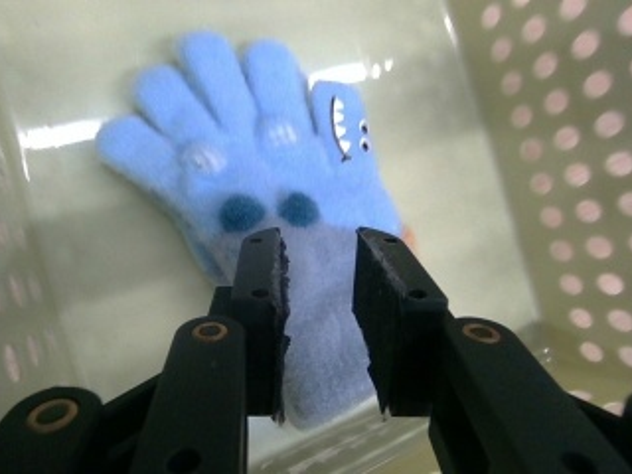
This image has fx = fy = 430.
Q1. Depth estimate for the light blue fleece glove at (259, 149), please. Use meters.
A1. about 0.145 m

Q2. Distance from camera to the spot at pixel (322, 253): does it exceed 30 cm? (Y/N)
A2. N

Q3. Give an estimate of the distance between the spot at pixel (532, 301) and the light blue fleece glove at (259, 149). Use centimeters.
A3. about 15.1 cm

